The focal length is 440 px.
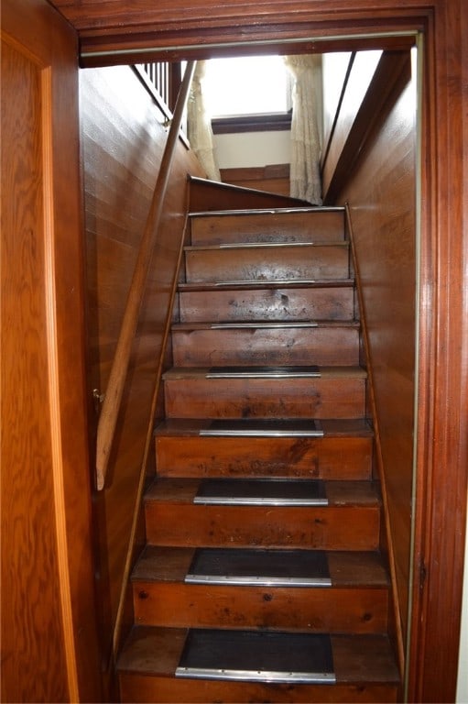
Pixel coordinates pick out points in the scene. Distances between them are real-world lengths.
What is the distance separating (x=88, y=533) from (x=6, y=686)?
1.07 feet

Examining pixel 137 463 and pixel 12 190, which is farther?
pixel 137 463

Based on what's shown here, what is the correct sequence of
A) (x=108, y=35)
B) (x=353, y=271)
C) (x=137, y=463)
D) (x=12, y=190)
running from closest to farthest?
(x=12, y=190)
(x=108, y=35)
(x=137, y=463)
(x=353, y=271)

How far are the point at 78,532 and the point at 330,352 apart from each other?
4.60 ft

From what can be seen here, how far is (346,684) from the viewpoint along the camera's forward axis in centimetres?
125

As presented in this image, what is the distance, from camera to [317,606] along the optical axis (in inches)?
55.9

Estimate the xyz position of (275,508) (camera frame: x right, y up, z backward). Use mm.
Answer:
(146, -552, -1567)

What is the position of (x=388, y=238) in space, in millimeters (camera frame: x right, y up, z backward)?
(529, 386, -1516)

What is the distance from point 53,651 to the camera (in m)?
0.96

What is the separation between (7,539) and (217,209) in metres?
2.61

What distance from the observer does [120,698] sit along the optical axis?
136 cm

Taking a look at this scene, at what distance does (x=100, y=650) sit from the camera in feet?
3.88

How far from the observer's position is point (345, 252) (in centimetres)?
233

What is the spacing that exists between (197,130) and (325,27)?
293 centimetres

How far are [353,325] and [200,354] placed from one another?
73 cm

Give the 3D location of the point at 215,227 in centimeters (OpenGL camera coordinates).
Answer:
(-11, 73, -261)

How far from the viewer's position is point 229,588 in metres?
1.43

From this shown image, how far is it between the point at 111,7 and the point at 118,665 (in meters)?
1.73

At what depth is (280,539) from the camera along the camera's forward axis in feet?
5.20

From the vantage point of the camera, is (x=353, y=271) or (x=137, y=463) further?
(x=353, y=271)

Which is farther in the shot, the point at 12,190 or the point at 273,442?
the point at 273,442

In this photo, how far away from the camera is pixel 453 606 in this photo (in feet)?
3.34

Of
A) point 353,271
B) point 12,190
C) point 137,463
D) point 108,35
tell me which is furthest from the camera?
point 353,271
